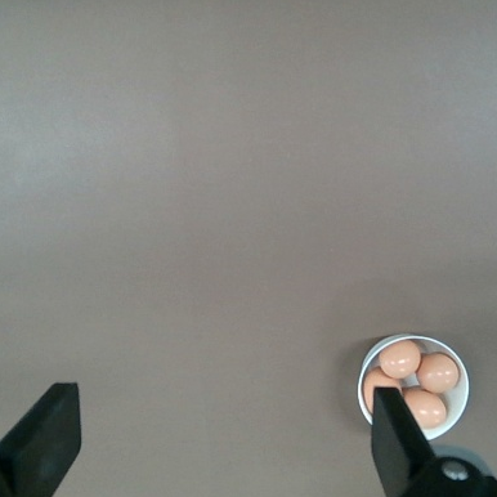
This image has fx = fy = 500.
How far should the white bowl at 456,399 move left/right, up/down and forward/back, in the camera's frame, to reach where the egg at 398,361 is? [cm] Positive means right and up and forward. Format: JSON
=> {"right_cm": -6.4, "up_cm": 4.4, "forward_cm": -0.8}
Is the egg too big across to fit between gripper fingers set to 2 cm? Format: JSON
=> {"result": true}
